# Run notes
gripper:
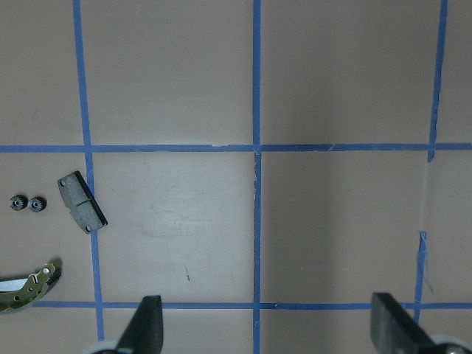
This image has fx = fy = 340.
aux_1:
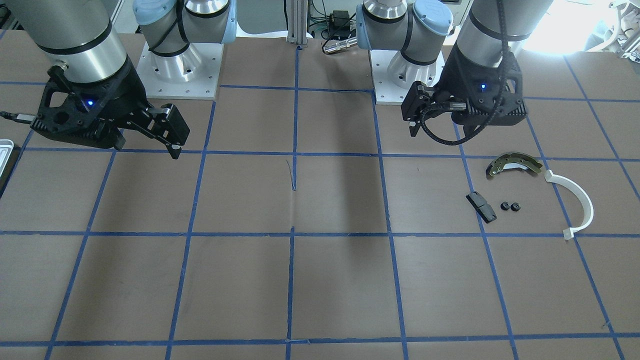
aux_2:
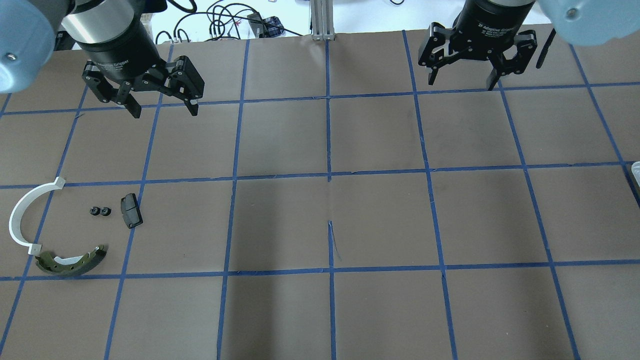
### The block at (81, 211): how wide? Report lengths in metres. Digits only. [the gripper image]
0.041

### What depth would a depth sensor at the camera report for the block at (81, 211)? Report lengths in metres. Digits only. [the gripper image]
0.491

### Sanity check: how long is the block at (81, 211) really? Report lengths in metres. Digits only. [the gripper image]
0.089

